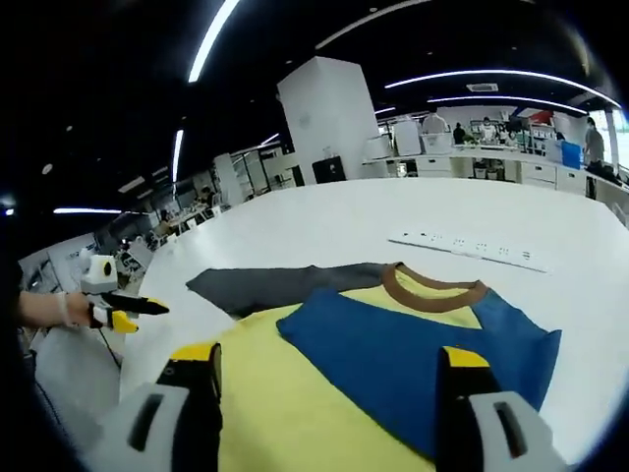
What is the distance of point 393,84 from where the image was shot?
3.463m

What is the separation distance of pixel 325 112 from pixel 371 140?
2.490 ft

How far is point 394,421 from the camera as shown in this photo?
0.107 meters

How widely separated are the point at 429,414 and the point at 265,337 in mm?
194

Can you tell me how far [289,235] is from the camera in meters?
0.550

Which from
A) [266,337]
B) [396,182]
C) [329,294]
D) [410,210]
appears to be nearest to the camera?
[266,337]

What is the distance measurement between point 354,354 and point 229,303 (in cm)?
23.4

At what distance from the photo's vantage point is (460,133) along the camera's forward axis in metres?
3.721

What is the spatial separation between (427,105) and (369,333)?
632.6 cm

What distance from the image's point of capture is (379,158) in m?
2.279

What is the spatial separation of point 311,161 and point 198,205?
3438 millimetres

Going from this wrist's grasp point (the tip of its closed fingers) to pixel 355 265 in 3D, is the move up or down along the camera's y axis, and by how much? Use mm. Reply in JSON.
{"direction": "up", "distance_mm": 31}

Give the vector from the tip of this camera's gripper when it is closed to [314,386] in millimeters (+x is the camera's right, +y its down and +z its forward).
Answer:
(-23, 66, 28)

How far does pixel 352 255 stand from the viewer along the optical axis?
36.5 centimetres

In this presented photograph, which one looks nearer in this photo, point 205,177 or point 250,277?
point 250,277

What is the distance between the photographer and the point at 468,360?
0.076 m

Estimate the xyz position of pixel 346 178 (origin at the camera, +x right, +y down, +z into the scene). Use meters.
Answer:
(0.258, -0.952, 2.623)

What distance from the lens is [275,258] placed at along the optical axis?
1.426 ft

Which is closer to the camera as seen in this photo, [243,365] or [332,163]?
[243,365]

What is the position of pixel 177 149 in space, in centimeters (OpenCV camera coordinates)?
(-343.9, -231.1, 342.2)

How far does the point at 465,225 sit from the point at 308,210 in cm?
53.0

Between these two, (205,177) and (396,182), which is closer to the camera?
(396,182)

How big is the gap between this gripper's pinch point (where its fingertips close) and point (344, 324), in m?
0.093

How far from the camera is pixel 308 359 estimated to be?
0.605 ft

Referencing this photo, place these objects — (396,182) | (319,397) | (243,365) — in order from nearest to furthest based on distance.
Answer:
1. (319,397)
2. (243,365)
3. (396,182)

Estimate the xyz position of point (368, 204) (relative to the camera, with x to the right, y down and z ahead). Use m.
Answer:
(0.129, -0.146, 0.633)

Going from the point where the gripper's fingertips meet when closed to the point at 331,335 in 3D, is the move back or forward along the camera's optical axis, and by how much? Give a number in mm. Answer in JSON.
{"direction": "forward", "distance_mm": 78}
